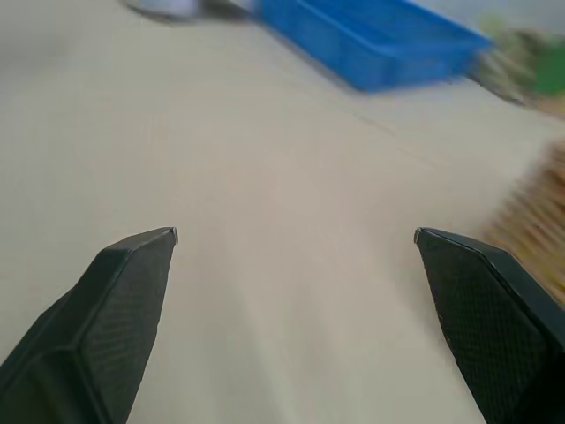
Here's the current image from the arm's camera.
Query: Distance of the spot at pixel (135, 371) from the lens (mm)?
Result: The camera is 72 millimetres from the spot at pixel (135, 371).
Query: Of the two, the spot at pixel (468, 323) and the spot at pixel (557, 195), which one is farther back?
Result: My answer is the spot at pixel (557, 195).
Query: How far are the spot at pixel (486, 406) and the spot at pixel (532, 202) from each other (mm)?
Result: My estimate is 175 millimetres.
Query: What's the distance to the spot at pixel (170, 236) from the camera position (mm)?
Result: It's 97 millimetres away.
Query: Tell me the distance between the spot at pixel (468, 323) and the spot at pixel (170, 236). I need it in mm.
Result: My estimate is 76 millimetres.
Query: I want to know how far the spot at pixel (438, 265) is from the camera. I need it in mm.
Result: Approximately 88 millimetres.
